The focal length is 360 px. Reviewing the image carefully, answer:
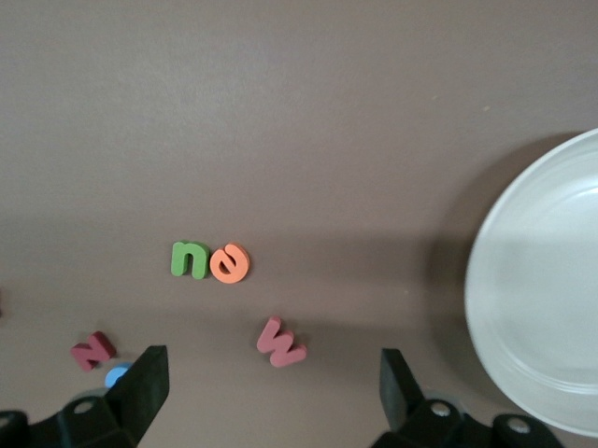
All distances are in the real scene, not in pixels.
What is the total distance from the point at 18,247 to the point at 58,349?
0.080 metres

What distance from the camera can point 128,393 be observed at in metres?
0.115

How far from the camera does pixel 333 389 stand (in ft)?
0.854

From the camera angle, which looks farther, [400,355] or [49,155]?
[49,155]

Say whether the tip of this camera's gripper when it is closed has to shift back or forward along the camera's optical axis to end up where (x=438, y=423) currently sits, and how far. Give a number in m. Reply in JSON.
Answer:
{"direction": "back", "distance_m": 0.065}

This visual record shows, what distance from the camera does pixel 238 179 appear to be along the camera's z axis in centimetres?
24.2

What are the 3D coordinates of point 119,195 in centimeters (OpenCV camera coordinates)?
(-12.5, -2.1, 24.7)

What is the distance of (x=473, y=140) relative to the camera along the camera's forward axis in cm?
23.1

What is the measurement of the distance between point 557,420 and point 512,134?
0.620 feet

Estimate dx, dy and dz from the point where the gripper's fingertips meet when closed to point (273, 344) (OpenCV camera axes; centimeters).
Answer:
(-0.9, 2.3, 8.6)

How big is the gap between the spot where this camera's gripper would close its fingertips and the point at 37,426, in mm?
89

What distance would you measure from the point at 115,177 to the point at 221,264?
9.4 cm

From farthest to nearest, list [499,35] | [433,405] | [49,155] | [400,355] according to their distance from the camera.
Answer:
[49,155] → [499,35] → [400,355] → [433,405]

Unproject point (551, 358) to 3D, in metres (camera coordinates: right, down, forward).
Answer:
(0.170, 0.091, 0.244)

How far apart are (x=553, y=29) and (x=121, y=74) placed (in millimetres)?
273

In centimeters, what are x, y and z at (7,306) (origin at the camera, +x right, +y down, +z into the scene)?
(-21.5, 5.9, 26.2)

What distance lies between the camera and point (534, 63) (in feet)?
0.731

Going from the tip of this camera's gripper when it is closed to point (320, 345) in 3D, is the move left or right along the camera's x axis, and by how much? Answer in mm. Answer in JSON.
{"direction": "right", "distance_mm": 24}

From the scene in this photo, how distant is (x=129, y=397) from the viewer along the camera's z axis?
11.6 cm

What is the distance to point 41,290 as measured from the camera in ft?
0.850

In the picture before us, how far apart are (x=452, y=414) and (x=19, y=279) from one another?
0.961 feet

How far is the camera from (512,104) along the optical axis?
0.743ft

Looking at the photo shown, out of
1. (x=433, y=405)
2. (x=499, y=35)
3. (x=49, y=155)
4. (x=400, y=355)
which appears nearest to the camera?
(x=433, y=405)

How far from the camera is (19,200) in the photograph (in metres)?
0.250

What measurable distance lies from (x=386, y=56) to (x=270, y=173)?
0.341 feet

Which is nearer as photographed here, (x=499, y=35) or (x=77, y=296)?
(x=499, y=35)

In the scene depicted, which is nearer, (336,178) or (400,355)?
(400,355)
